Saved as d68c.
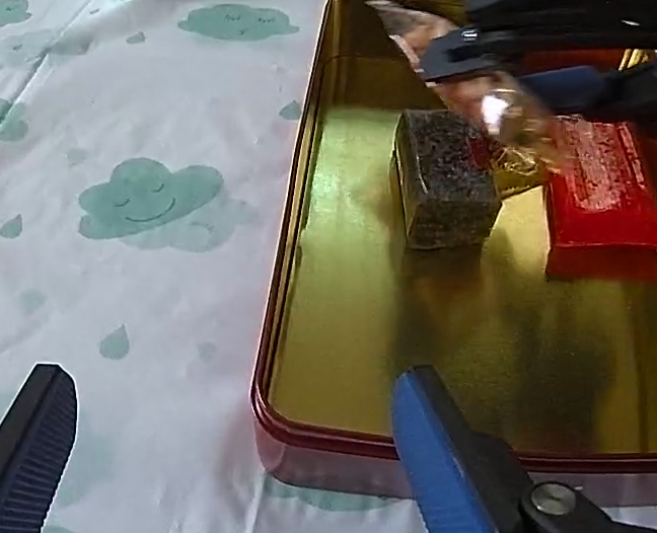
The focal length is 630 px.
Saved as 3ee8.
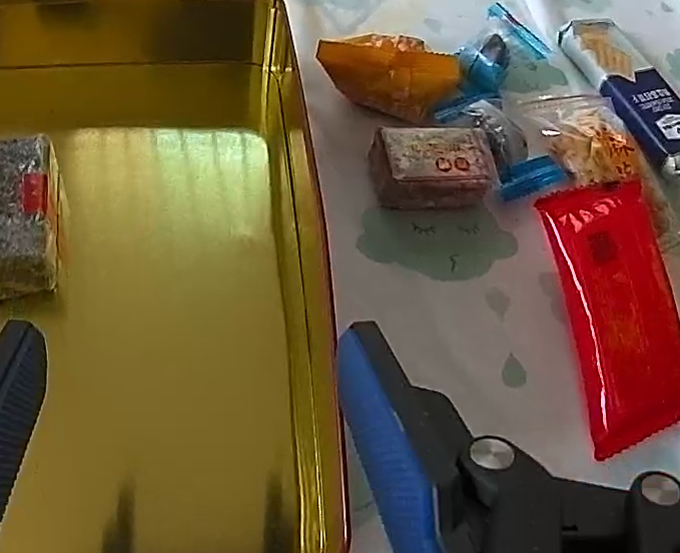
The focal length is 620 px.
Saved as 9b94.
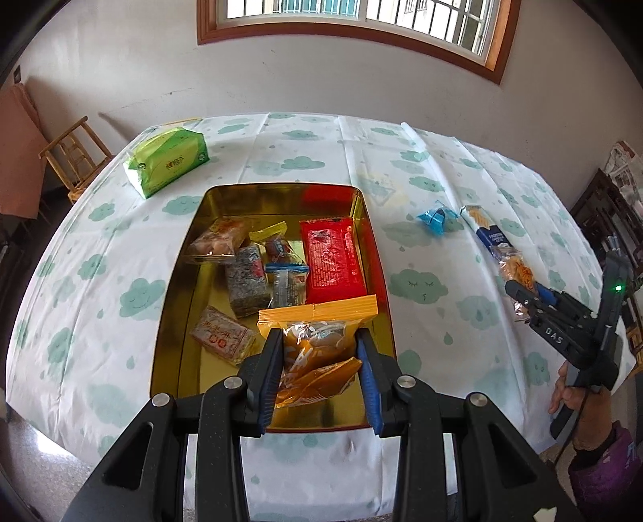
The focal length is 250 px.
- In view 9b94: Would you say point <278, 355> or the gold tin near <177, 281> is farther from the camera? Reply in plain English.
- From the camera's viewpoint, the farther of point <278, 355> and the gold tin near <177, 281> is the gold tin near <177, 281>.
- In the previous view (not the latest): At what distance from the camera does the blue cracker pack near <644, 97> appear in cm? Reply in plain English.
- The distance between the camera and the blue cracker pack near <644, 97> comes out to 31.7 centimeters.
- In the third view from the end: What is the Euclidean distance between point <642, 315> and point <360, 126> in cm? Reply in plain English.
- A straight line from point <642, 315> to point <360, 126> would be 16.3 centimeters long.
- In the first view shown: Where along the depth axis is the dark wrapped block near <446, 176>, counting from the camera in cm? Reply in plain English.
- The dark wrapped block near <446, 176> is at a depth of 24.9 centimeters.
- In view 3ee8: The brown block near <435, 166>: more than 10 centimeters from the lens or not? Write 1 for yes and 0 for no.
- 1
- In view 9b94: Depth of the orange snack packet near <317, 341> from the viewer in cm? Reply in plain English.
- The orange snack packet near <317, 341> is at a depth of 10.6 centimeters.
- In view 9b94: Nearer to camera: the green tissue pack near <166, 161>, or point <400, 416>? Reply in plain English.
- Of the green tissue pack near <166, 161> and point <400, 416>, the shallower in depth is point <400, 416>.
